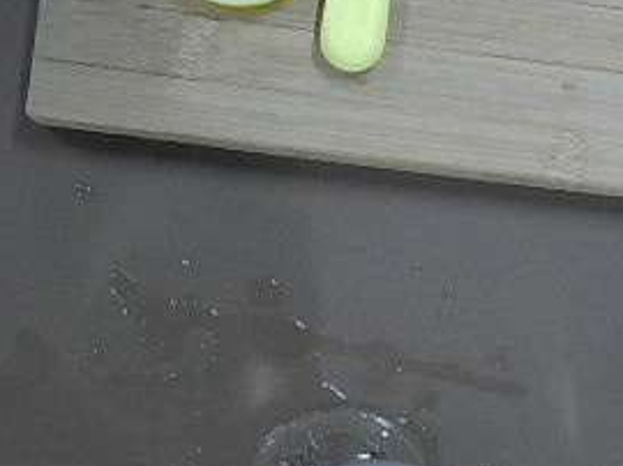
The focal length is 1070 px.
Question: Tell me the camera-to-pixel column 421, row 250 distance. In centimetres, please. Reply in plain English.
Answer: Pixel column 421, row 250 is at a depth of 38.2 cm.

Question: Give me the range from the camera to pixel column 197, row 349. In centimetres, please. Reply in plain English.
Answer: The camera sees pixel column 197, row 349 at a depth of 37.8 cm.

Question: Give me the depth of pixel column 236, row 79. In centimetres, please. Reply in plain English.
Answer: The estimated depth of pixel column 236, row 79 from the camera is 36.6 cm.

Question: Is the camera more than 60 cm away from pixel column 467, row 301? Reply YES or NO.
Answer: NO

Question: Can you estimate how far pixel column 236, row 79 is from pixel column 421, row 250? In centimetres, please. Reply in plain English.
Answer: Taking depth into account, pixel column 421, row 250 and pixel column 236, row 79 are 8.9 cm apart.

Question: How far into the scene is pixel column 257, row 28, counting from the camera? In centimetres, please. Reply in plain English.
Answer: Seen from the camera, pixel column 257, row 28 lies at a depth of 36.6 cm.

